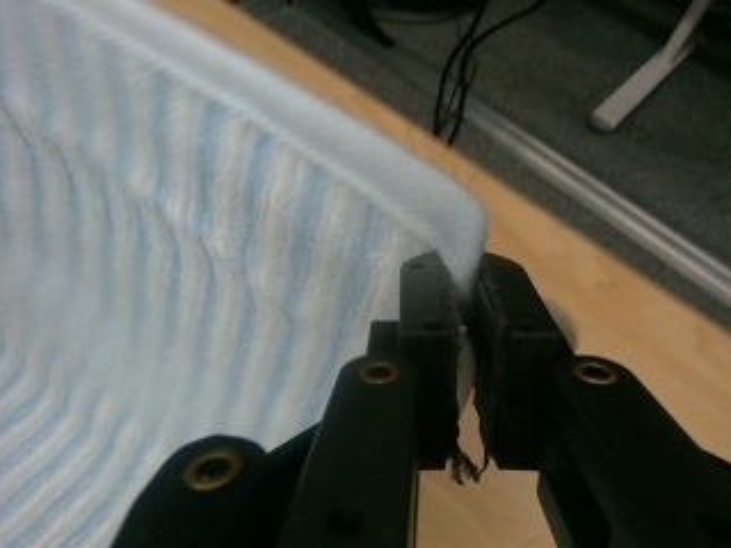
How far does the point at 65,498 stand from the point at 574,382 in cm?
28.7

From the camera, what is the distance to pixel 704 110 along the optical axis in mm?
1364

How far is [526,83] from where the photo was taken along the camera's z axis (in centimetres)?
139.8

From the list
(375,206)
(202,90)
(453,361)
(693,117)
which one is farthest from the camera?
(693,117)

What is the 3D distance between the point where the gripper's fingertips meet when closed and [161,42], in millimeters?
126

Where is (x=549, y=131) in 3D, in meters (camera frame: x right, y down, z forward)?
(0.502, -0.389, 1.312)

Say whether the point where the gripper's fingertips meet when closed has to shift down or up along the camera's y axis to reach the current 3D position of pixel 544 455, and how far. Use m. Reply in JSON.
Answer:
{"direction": "down", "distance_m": 0.022}

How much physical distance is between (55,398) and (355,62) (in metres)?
1.324

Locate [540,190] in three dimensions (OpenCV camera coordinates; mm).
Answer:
(441, -210, 1215)

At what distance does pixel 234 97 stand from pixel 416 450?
0.129 meters

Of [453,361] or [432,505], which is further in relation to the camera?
[432,505]

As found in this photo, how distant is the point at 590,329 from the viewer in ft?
1.033

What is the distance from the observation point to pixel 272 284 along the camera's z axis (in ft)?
0.607

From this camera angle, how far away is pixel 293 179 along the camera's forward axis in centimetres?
15.8

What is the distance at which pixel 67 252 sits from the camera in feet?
0.785

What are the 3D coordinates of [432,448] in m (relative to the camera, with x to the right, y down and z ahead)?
(0.011, 0.029, 0.081)

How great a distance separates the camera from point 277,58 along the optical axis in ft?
1.461

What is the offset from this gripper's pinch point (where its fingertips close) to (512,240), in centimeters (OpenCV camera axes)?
(8.8, -3.0, 23.8)

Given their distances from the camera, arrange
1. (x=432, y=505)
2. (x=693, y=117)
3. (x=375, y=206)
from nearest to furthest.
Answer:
(x=375, y=206)
(x=432, y=505)
(x=693, y=117)

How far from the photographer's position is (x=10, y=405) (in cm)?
28.7

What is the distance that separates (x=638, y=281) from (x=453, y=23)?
1412 millimetres

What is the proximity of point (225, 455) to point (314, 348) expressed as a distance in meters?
0.122

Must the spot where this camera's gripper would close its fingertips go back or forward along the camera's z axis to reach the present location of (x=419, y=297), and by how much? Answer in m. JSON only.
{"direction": "back", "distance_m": 0.023}

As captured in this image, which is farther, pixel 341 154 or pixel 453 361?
pixel 341 154

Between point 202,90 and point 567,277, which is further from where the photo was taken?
point 567,277

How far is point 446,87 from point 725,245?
2.708ft

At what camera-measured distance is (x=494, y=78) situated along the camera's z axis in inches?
55.33
